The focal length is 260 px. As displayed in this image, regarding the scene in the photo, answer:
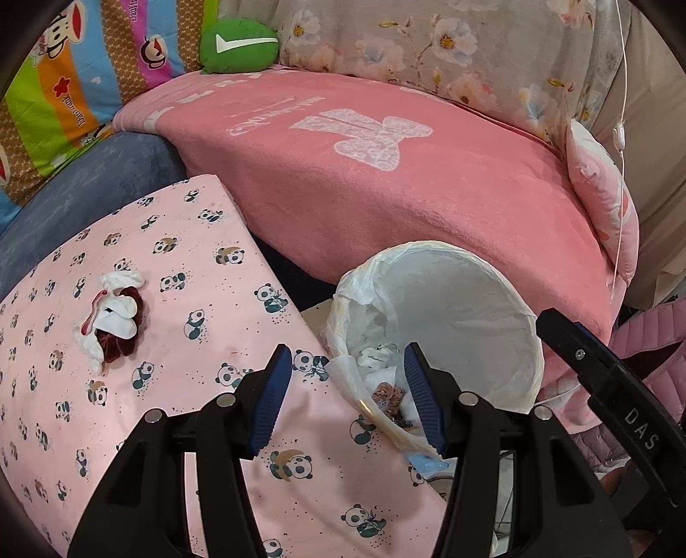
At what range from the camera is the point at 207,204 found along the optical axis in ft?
1.074

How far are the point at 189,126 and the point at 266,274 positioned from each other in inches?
17.63

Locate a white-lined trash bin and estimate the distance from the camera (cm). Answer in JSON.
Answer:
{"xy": [467, 313], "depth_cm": 35.6}

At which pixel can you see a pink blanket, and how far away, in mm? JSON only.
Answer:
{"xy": [386, 193], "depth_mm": 337}

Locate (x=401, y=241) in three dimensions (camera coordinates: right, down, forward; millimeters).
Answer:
(74, -58, 370)

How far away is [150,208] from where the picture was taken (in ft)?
1.018

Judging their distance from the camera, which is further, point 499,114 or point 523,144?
point 499,114

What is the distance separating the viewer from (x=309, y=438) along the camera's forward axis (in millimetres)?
183

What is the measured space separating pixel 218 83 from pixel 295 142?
60.3 cm

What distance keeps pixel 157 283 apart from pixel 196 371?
4.68 inches

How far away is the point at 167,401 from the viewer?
0.176m

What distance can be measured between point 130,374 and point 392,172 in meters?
0.408

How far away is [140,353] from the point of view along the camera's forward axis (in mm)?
195

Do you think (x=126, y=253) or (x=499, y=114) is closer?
(x=126, y=253)

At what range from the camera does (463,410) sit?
2.85 inches

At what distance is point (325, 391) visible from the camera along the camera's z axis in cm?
20.8

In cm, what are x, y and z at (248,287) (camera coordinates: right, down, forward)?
(-10.4, 0.7, 25.9)

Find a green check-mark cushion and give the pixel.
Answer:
(238, 45)

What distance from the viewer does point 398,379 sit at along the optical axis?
399mm

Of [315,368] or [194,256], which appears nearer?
[315,368]
